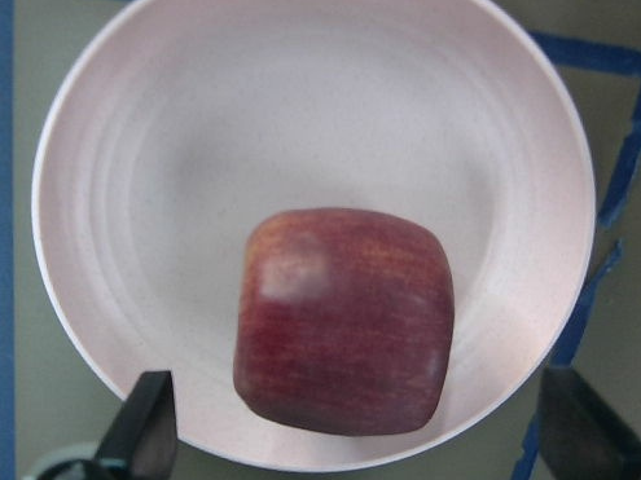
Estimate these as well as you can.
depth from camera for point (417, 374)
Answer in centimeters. About 17.2 centimeters.
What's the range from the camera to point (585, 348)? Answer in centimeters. It's roughly 25.6 centimeters from the lens.
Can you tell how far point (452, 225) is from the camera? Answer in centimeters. Looks like 23.5 centimeters.
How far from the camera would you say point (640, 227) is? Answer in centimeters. It's 23.8 centimeters away.
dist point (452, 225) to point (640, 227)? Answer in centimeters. Best guess: 7.4 centimeters.
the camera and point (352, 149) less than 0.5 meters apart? yes
